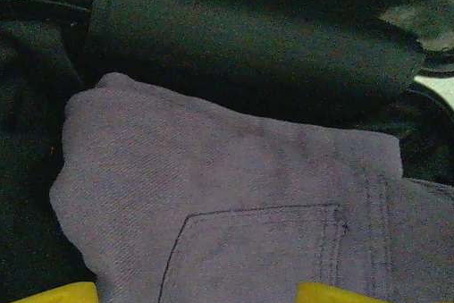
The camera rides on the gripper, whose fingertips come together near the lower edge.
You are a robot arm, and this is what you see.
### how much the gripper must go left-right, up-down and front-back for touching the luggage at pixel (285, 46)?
Right 5.2 cm, up 4.7 cm and forward 14.4 cm.

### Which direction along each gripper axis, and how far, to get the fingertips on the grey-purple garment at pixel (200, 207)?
Right 0.3 cm, down 2.7 cm and forward 9.0 cm.

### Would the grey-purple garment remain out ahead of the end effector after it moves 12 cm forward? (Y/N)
N.

